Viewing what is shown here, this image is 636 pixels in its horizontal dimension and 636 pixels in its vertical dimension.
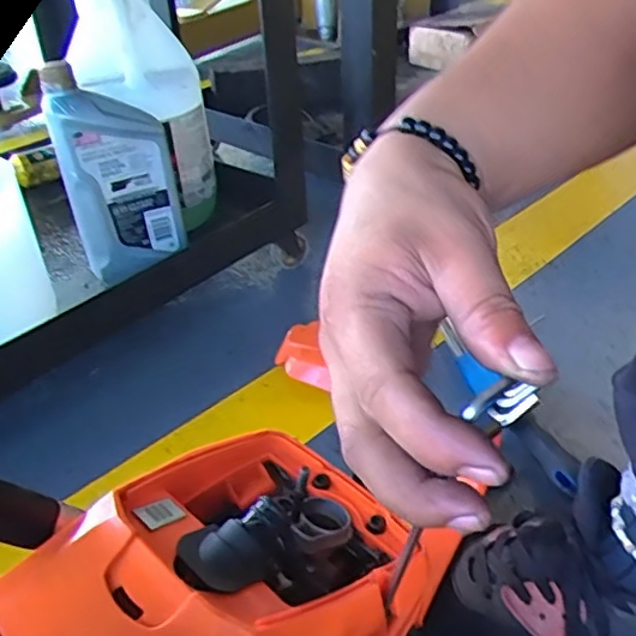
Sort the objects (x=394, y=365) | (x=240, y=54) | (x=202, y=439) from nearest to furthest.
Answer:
1. (x=394, y=365)
2. (x=202, y=439)
3. (x=240, y=54)

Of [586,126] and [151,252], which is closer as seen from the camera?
[586,126]

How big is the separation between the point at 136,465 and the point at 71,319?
0.14 m

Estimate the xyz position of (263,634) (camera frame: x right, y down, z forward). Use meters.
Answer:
(-0.020, 0.113, 0.240)

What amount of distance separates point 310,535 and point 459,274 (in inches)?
6.05

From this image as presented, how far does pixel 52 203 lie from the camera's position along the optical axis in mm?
895

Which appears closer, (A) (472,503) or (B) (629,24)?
(A) (472,503)

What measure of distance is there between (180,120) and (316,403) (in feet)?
1.12

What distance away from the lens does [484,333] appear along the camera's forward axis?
0.740 feet

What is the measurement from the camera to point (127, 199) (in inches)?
27.01

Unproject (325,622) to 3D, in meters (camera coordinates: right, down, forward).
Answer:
(0.003, 0.118, 0.259)

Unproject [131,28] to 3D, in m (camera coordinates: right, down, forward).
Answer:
(-0.206, -0.320, 0.739)

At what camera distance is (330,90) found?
120.2 cm

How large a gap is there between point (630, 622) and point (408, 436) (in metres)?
0.26

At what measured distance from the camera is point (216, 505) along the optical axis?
1.148 ft

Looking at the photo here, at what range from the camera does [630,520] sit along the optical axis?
0.37 m

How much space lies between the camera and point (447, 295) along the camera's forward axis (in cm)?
23.6

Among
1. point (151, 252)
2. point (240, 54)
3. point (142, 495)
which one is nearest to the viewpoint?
point (142, 495)

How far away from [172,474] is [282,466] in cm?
7.7

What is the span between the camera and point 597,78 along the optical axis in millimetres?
312

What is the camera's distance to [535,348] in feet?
0.71

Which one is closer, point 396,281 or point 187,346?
point 396,281

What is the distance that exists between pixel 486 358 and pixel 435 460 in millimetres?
40
